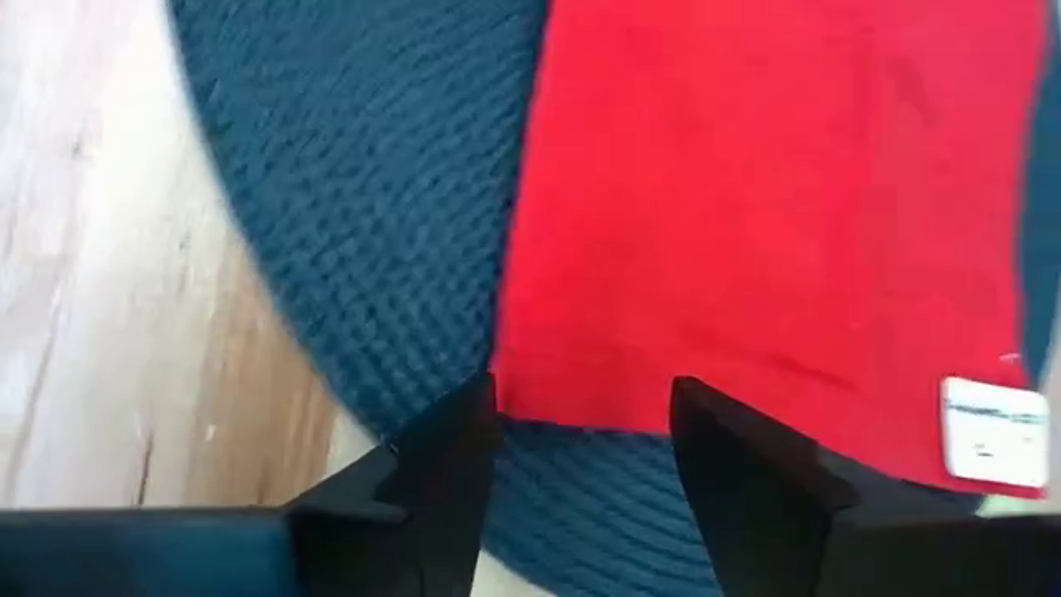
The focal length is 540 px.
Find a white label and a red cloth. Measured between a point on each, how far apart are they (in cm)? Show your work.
White label: pixel (997, 417), depth: about 20.3 cm
Red cloth: pixel (765, 232), depth: about 15.4 cm
Difference across the image: about 12.8 cm
Depth difference = 20.3 - 15.4 = 4.9 cm
Distance = sqrt(difference across the image^2 + depth difference^2) = sqrt(12.8^2 + 4.9^2) = 13.7 cm
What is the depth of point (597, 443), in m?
0.130
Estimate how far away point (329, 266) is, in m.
0.103
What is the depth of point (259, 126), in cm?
9.8
